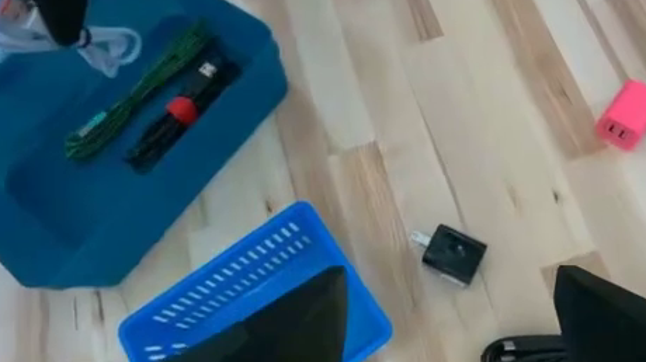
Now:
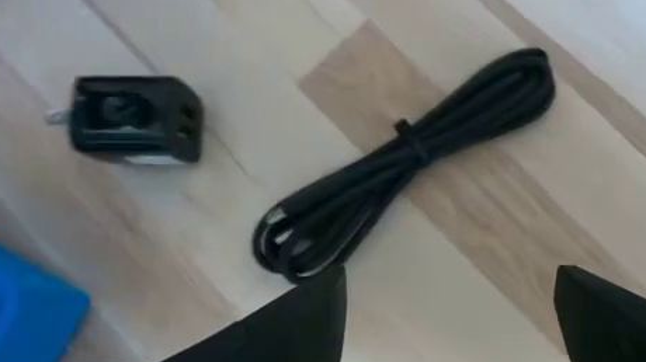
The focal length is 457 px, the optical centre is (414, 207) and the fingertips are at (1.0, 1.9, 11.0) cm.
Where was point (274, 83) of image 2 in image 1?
[528, 264]
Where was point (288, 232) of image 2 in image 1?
[510, 357]
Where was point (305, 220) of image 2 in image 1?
[524, 357]
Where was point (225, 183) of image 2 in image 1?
[476, 302]
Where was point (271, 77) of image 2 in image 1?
[527, 260]
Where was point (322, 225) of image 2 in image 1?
out of view
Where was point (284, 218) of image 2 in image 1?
[513, 349]
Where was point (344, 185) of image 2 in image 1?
[551, 349]
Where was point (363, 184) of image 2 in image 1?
[562, 351]
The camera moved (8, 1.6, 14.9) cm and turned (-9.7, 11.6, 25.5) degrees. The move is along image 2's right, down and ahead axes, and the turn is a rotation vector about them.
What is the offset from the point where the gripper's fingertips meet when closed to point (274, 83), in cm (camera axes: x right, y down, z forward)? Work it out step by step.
Same point in image 1: (528, 264)
Lens distortion: small
With the camera's turn undone = (528, 264) rotated by (9.7, -11.6, -25.5) degrees = (432, 155)
Disparity in x = 432 − 274 = 158 px
Pixels from centre = 432 − 414 = 18 px
Depth = (focal length × move right − pixels from centre × move ahead) ÷ disparity = (457 × 8 − 18 × 14.9) ÷ 158 = (3656 − 268.2) ÷ 158 = 3387.8 ÷ 158 = 21.4 cm
Right of the camera = (x − centre x) × depth ÷ focal length = (274 − 414) × 21.4 ÷ 457 = -6.6 cm
Down from the camera = (y − centre y) × depth ÷ focal length = (83 − 207) × 21.4 ÷ 457 = -5.8 cm
From the fingertips = (right, down, depth) − fingertips = (-6.6, -5.8, 21.4) − (1.0, 1.9, 11.0) = (-7.6, -7.7, 10.4) cm
Between the fingers? no
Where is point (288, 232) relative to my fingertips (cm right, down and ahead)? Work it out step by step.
Same point in image 1: (510, 357)
Lens distortion: small
With the camera's turn undone = (510, 357) rotated by (9.7, -11.6, -25.5) degrees = (452, 242)
Disparity in x = 452 − 288 = 164 px
Pixels from centre = 452 − 414 = 38 px
Depth = (focal length × move right − pixels from centre × move ahead) ÷ disparity = (457 × 8 − 38 × 14.9) ÷ 164 = (3656 − 566.2) ÷ 164 = 3089.8 ÷ 164 = 18.8 cm
Right of the camera = (x − centre x) × depth ÷ focal length = (288 − 414) × 18.8 ÷ 457 = -5.2 cm
Down from the camera = (y − centre y) × depth ÷ focal length = (232 − 207) × 18.8 ÷ 457 = 1.0 cm
From the fingertips = (right, down, depth) − fingertips = (-5.2, 1.0, 18.8) − (1.0, 1.9, 11.0) = (-6.2, -0.9, 7.8) cm
Between the fingers? no
